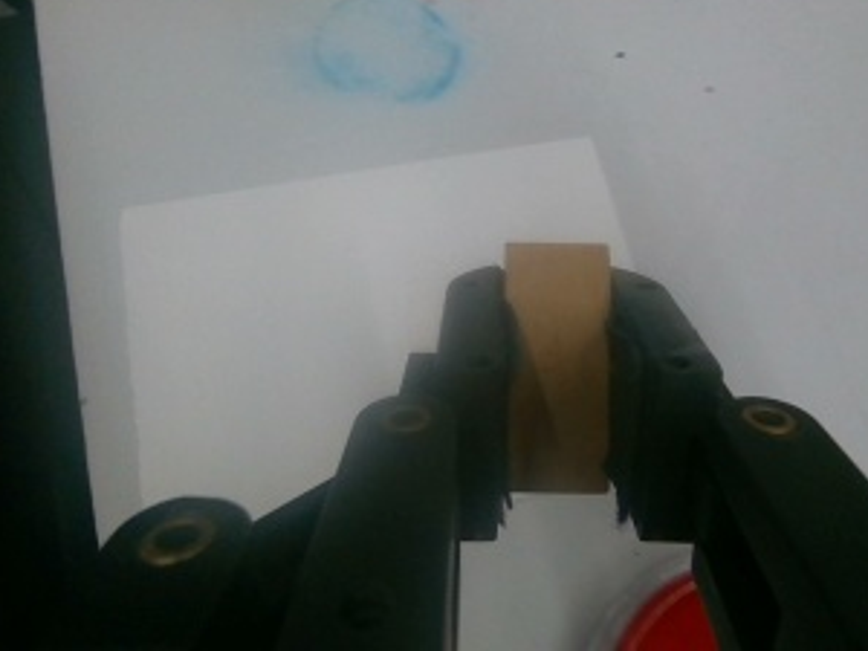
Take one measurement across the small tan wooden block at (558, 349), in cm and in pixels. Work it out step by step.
Real span ≈ 3.7 cm
Opposite edges: (558, 244), (558, 490)
Span in the image = 490 - 244 = 246 px
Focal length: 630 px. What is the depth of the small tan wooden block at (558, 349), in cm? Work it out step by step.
Distance = focal length * real span / span in the image = 630 * 3.7 / 246 = 9.5 cm
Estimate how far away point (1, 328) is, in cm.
16.5
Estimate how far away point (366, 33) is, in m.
0.21
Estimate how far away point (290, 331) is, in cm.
17.5
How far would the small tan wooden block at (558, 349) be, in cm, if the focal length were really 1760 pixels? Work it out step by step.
Distance = focal length * real span / span in the image = 1760 * 3.7 / 246 = 26.5 cm
